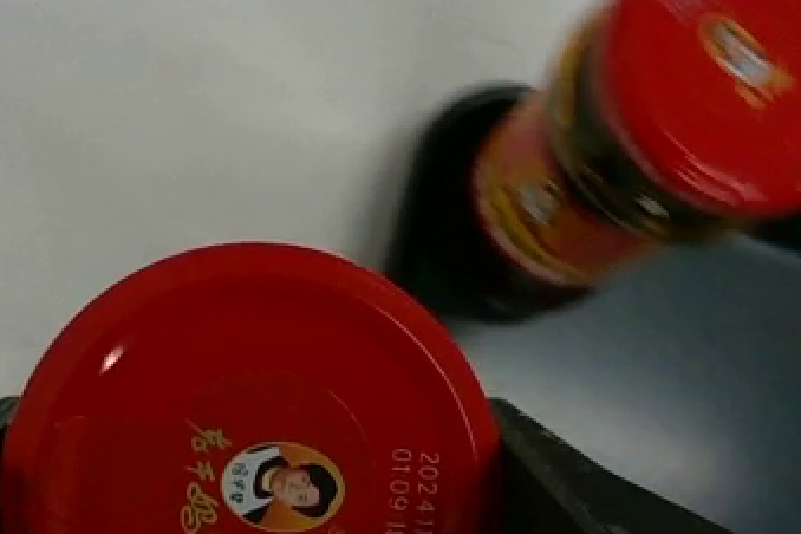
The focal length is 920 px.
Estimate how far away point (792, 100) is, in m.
0.202
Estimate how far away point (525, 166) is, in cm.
25.1
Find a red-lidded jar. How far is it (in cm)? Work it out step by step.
Position in the image: (249, 480)
Edges: (1, 497), (497, 497)
Span in the image = 497 - 1 = 496 px
Real span ≈ 6.4 cm
Distance = focal length × real span / span in the image = 920 × 6.4 / 496 = 11.9 cm
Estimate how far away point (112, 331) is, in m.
0.119
